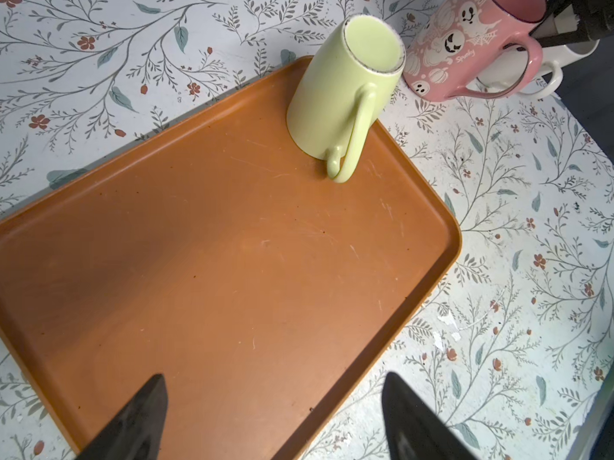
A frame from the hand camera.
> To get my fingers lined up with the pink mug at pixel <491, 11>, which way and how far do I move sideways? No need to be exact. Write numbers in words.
Eight inches right.
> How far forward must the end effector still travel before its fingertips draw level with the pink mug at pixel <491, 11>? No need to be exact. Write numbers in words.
Ten inches.
